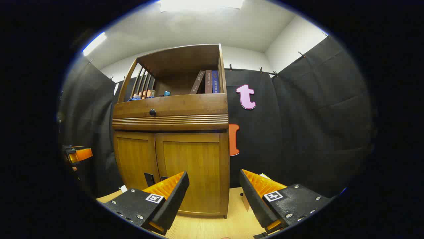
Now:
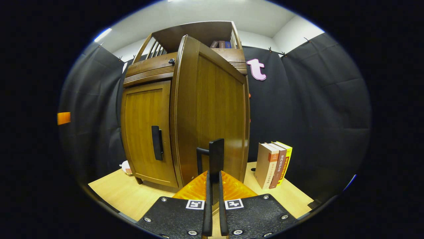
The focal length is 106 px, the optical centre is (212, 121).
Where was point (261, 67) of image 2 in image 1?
[250, 94]
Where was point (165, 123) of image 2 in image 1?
[155, 170]
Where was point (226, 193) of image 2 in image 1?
on the gripper
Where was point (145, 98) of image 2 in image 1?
[134, 146]
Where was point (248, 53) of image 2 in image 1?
[239, 77]
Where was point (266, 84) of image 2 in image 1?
[255, 113]
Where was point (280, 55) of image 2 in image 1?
[271, 76]
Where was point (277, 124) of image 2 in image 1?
[266, 152]
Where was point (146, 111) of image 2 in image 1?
[136, 157]
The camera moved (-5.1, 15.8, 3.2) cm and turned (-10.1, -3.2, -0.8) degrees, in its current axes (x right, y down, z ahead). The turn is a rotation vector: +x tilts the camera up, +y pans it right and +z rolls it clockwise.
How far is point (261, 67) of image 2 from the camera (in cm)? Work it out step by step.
Match in image 1: (250, 94)
Lens distortion: too large to triangulate
Estimated depth ≈ 89.7 cm
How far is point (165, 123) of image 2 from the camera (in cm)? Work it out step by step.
Match in image 1: (155, 170)
Lens distortion: too large to triangulate
Estimated depth ≈ 37.4 cm
